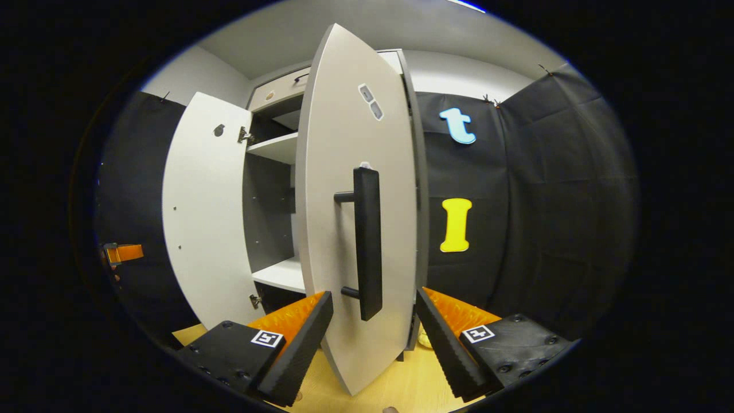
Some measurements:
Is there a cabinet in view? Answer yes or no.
yes

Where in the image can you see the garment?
I can't find the garment in this picture.

